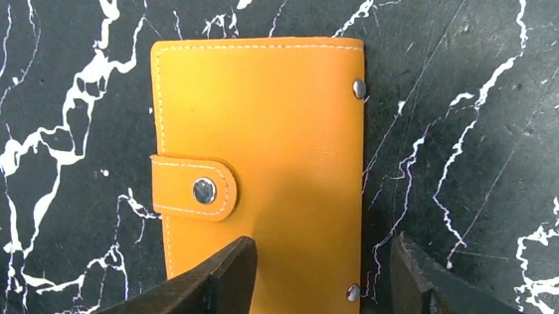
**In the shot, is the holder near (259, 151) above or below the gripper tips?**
Above

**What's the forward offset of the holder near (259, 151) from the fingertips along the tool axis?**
24 millimeters

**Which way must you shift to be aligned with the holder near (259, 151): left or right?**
Left

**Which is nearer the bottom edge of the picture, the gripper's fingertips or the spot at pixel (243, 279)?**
The spot at pixel (243, 279)

